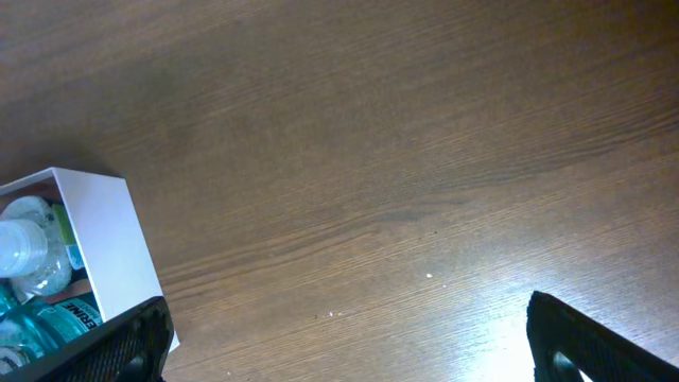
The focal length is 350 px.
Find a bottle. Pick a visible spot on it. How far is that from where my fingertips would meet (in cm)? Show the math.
Where the fingertips would meet: at (335, 316), depth ≈ 9.5 cm
Bottle: at (34, 256), depth ≈ 25.6 cm
Ahead = object depth - fingertip depth = 25.6 - 9.5 = 16.1 cm
Right of the fingertips ≈ -22.6 cm
Down from the fingertips ≈ 1.5 cm
Total distance = sqrt(ahead^2 + right^2 + down^2) = sqrt(16.1^2 + (-22.6)^2 + 1.5^2) = 27.8 cm
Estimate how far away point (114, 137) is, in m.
0.381
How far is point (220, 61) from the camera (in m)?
0.383
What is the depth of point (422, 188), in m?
0.362
